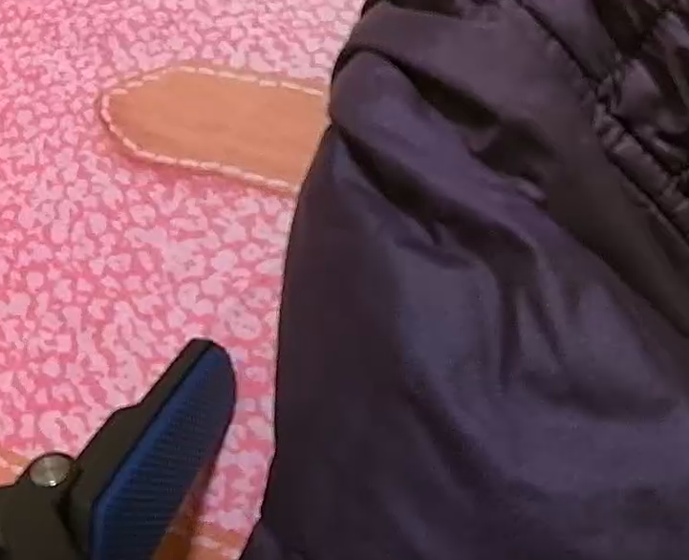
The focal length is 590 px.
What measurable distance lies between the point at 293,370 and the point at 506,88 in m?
0.06

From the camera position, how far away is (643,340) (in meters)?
0.09

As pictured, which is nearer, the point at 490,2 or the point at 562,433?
the point at 562,433

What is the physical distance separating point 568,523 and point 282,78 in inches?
4.78

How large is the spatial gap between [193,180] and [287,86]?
35 millimetres

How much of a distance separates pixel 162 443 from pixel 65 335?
40 millimetres

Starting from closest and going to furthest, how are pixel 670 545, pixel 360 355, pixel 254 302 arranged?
1. pixel 670 545
2. pixel 360 355
3. pixel 254 302

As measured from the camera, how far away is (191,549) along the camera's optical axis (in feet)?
0.34

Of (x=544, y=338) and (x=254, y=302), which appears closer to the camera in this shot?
(x=544, y=338)

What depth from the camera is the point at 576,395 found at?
81 mm

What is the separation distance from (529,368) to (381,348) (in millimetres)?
22

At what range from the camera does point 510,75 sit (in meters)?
0.10

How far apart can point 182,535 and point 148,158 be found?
0.09 m

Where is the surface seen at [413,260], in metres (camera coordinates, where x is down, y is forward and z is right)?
(-0.003, 0.091, 0.011)

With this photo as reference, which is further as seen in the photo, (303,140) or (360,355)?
(303,140)

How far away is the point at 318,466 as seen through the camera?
9.5 centimetres

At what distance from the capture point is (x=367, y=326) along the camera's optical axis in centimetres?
9.1

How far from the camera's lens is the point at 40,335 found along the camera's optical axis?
0.12 metres

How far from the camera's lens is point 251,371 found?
0.383 ft

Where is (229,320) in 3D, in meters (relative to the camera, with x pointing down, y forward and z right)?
(0.009, 0.120, -0.024)

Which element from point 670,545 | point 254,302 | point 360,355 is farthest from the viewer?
point 254,302

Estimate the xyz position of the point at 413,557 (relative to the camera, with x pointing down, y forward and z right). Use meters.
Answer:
(0.043, 0.083, 0.008)

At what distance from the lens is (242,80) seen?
146mm
